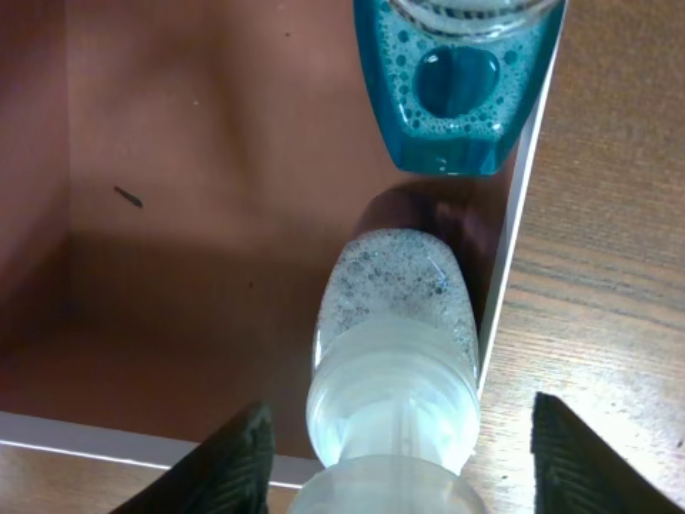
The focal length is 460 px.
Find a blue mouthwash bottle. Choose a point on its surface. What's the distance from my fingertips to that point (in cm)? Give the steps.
Where the fingertips would meet: at (384, 425), depth: about 9.5 cm
Blue mouthwash bottle: at (454, 52), depth: about 7.7 cm
Ahead = object depth - fingertip depth = 7.7 - 9.5 = -1.8 cm
Right of the fingertips: about 1.2 cm
Down from the fingertips: about -6.9 cm
Distance = sqrt(ahead^2 + right^2 + down^2) = sqrt((-1.8)^2 + 1.2^2 + (-6.9)^2) = 7.2 cm
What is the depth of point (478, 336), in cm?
14.2
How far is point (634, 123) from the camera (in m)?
0.209
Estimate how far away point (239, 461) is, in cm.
7.6
